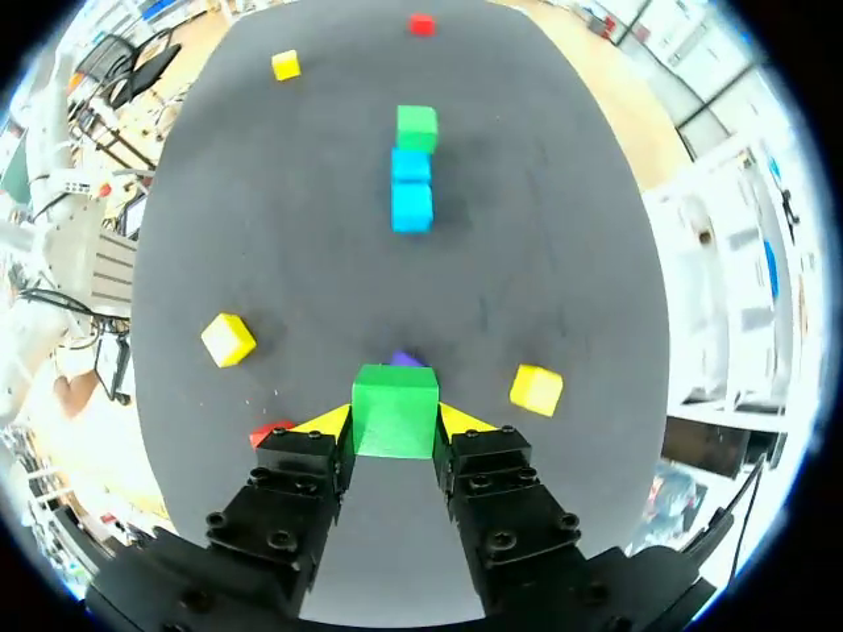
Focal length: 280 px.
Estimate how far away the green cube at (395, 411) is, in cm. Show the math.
Real size ≈ 3.1 cm
Endpoints: (350, 409), (436, 414)
Size in the image = √((436 − 350)² + (414 − 409)²) = 86 px
Depth = focal length × real size / size in the image = 280 × 3.1 / 86 = 10.1 cm
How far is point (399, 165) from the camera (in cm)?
21.2
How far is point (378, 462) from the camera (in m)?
0.21
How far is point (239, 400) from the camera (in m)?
0.21
